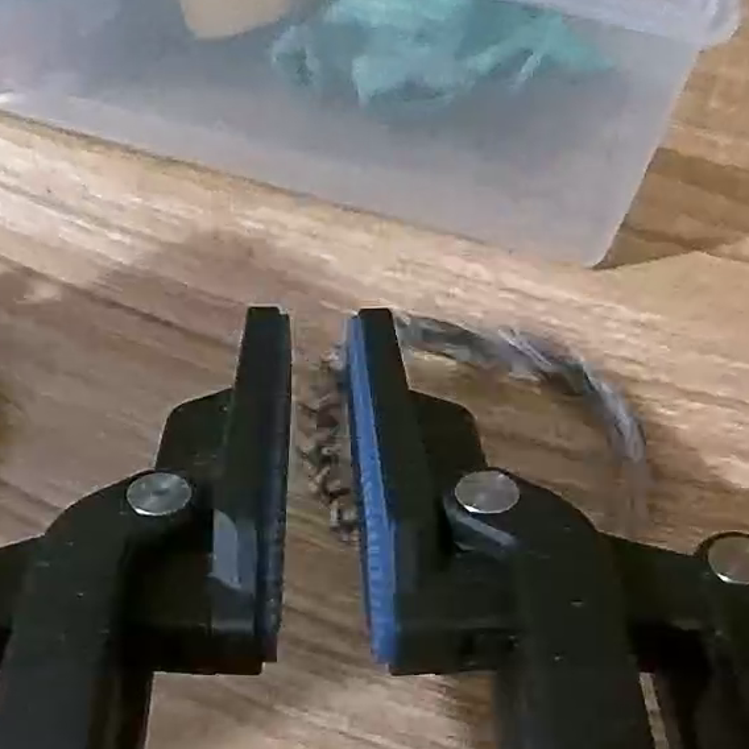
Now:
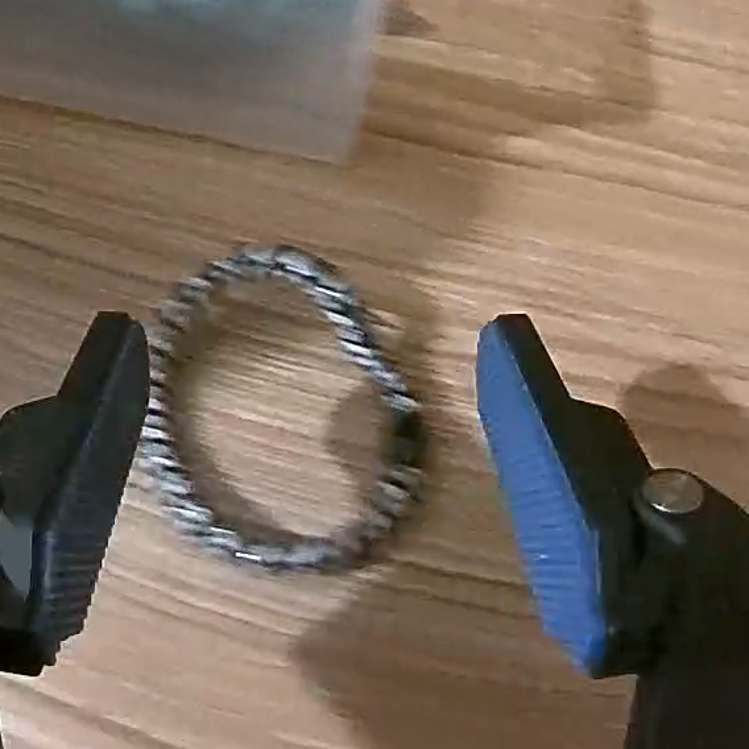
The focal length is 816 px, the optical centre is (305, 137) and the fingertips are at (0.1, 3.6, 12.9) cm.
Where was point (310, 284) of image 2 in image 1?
[576, 405]
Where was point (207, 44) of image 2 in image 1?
[449, 125]
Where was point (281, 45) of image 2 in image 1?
[531, 130]
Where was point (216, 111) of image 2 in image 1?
[453, 200]
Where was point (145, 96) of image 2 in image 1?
[371, 179]
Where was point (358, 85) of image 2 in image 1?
[628, 183]
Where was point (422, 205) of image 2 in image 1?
[676, 313]
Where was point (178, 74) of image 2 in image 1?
[412, 157]
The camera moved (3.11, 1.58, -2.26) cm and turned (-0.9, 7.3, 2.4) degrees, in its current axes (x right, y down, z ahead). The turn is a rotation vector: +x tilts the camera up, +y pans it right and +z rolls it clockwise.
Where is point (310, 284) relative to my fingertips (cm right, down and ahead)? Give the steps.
In image 1: (576, 405)
Lens distortion: too large to triangulate
Depth by eye ≈ 16.8 cm
Right of the camera = (x - centre x) * depth / focal length = (310 - 305) * 16.8 / 816 = 0.1 cm
Down from the camera = (y - centre y) * depth / focal length = (284 - 137) * 16.8 / 816 = 3.0 cm
Offset = (right, down, depth) - fingertips = (0.1, 3.0, 16.8) - (0.1, 3.6, 12.9) = (0.0, -0.6, 3.9) cm
Would closing now pinch that exact spot? no
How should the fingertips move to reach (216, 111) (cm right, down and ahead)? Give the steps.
In image 1: (453, 200)
Lens distortion: small
Without the rotation = (453, 200) rotated by (0.9, -7.3, -2.4) degrees = (350, 182)
Shift in x = 350 - 216 = 134 px
Pixels from centre = 350 - 305 = 45 px
Depth = (focal length * move right - pixels from centre * move ahead) / shift = (816 * 3.11 - 45 * (-2.26)) / 134 = (2537.76 - (-101.7)) / 134 = 2639.46 / 134 = 19.7 cm
Right of the camera = (x - centre x) * depth / focal length = (216 - 305) * 19.7 / 816 = -2.1 cm
Down from the camera = (y - centre y) * depth / focal length = (111 - 137) * 19.7 / 816 = -0.6 cm
Offset = (right, down, depth) - fingertips = (-2.1, -0.6, 19.7) - (0.1, 3.6, 12.9) = (-2.2, -4.2, 6.8) cm
Would closing now pinch that exact spot? no
